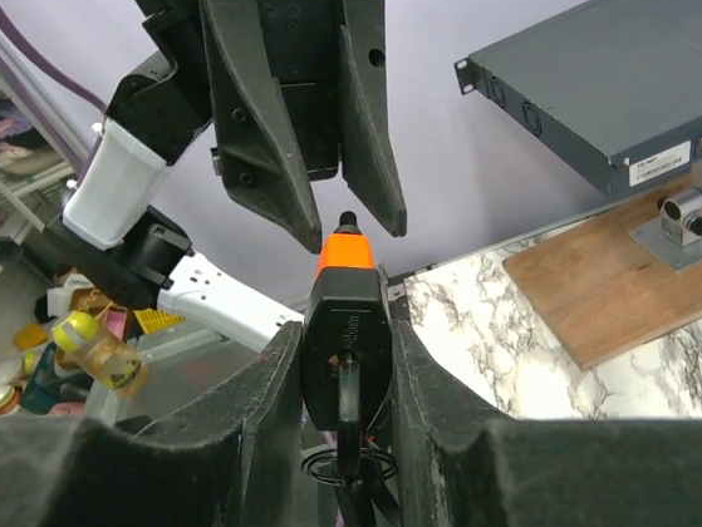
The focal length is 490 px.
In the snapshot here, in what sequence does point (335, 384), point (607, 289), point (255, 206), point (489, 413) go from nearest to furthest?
1. point (489, 413)
2. point (335, 384)
3. point (255, 206)
4. point (607, 289)

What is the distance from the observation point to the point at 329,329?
0.123m

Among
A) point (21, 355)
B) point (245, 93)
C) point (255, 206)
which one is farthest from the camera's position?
point (21, 355)

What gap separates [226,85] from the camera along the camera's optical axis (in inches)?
8.34

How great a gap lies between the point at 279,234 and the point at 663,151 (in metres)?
0.570

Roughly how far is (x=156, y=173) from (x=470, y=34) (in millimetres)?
446

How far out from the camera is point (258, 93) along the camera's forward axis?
198 mm

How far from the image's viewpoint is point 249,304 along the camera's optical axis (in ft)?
1.779

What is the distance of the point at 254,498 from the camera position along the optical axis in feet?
0.235

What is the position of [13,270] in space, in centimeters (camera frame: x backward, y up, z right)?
(-258.9, -3.6, -174.1)

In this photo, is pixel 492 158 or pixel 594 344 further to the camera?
pixel 492 158

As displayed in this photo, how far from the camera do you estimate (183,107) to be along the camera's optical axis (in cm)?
31.8

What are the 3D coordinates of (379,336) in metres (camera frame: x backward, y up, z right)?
(-0.123, -0.018, 0.007)

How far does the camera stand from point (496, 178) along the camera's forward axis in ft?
2.514

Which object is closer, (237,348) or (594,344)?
(594,344)

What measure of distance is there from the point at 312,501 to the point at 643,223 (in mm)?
590

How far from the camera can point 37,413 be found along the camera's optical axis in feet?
6.664

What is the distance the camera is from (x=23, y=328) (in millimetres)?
2588

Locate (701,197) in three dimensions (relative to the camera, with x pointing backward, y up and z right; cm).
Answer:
(-59.6, 8.3, 44.0)

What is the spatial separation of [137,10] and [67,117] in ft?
0.576

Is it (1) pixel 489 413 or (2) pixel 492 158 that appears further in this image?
(2) pixel 492 158

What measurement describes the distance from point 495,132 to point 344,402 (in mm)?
674

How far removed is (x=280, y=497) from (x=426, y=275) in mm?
733
